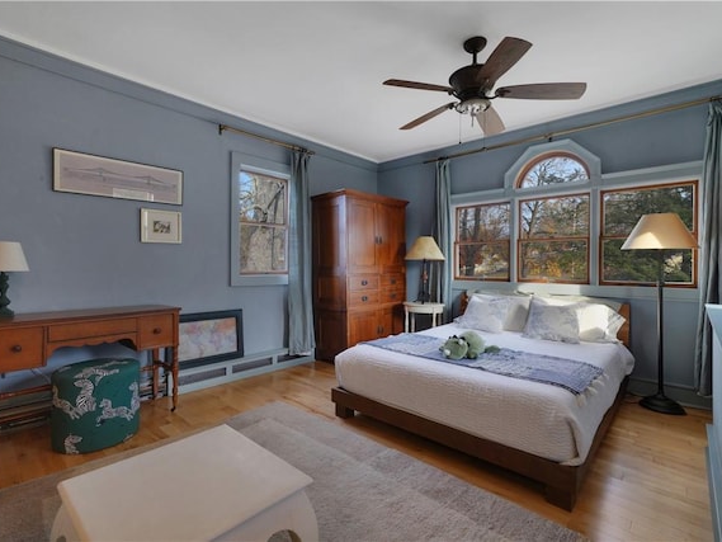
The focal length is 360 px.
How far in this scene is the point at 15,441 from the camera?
7.73ft

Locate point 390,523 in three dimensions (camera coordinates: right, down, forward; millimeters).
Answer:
(137, 1212, 1714)

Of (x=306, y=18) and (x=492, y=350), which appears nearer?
(x=306, y=18)

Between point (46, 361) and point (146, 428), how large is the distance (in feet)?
2.73

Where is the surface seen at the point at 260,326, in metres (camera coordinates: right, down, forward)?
(-1.16, 0.64, 4.03)

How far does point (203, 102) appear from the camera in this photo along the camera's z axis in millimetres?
3451

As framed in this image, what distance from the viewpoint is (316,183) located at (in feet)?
15.4

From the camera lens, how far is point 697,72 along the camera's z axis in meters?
3.05

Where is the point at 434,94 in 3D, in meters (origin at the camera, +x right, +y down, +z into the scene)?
(0.68, -1.65, 3.35)

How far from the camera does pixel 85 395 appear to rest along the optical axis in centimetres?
225

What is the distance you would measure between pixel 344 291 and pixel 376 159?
231 cm

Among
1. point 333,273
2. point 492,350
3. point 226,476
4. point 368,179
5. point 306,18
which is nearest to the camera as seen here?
point 226,476

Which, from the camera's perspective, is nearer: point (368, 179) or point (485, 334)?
point (485, 334)

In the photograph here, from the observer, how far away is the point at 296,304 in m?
4.24

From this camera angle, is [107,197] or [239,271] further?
[239,271]

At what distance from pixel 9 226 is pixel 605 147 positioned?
17.2ft

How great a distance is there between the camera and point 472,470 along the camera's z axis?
7.24 ft

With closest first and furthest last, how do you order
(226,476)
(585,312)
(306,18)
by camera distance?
(226,476) < (306,18) < (585,312)

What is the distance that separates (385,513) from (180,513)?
1042 mm

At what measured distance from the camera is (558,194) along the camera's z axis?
3.98 meters

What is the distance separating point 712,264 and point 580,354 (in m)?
1.44

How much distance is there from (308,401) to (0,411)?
87.9 inches

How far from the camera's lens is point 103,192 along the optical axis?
288 centimetres
